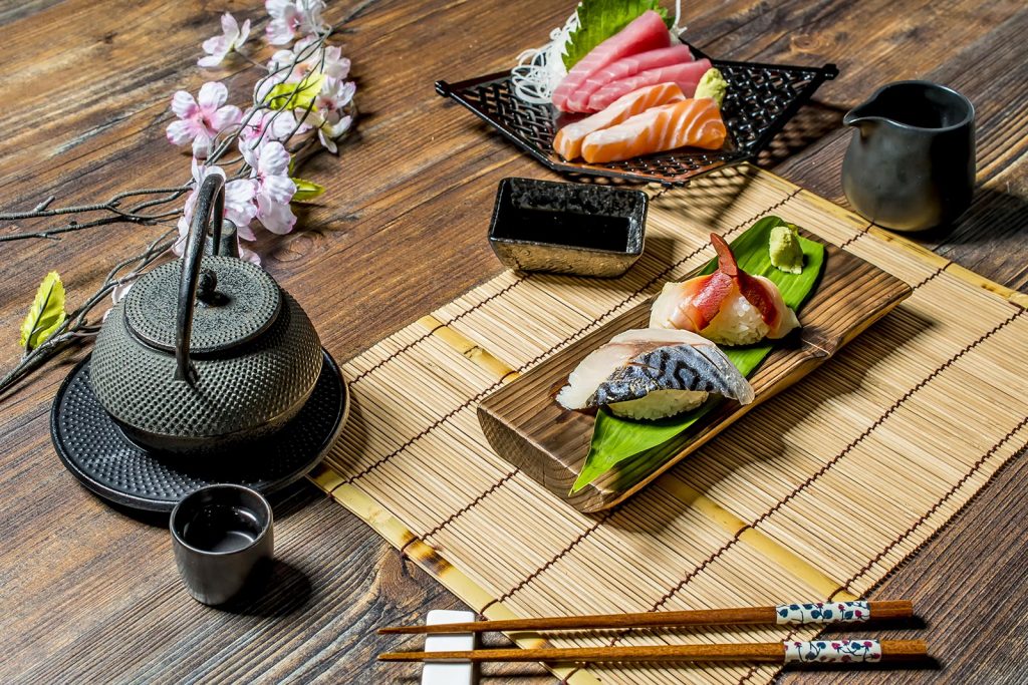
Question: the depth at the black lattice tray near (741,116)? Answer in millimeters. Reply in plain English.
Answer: Measured from the camera, the black lattice tray near (741,116) is 959 millimeters away.

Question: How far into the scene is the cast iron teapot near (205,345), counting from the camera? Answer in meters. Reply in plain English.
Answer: The distance between the lens and the cast iron teapot near (205,345) is 0.678 meters.

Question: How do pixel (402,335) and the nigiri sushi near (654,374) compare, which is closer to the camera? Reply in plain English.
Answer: Comparing pixel (402,335) with the nigiri sushi near (654,374), the nearer to the camera is the nigiri sushi near (654,374).

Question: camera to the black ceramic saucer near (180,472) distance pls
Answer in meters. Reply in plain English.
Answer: In this image, the depth of the black ceramic saucer near (180,472) is roughly 0.715 meters.

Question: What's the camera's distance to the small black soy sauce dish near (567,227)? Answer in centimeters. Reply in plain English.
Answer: From the lens, the small black soy sauce dish near (567,227) is about 85.5 centimeters away.

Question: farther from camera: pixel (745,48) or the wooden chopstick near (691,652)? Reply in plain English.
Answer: Between pixel (745,48) and the wooden chopstick near (691,652), the object deeper in the scene is pixel (745,48).

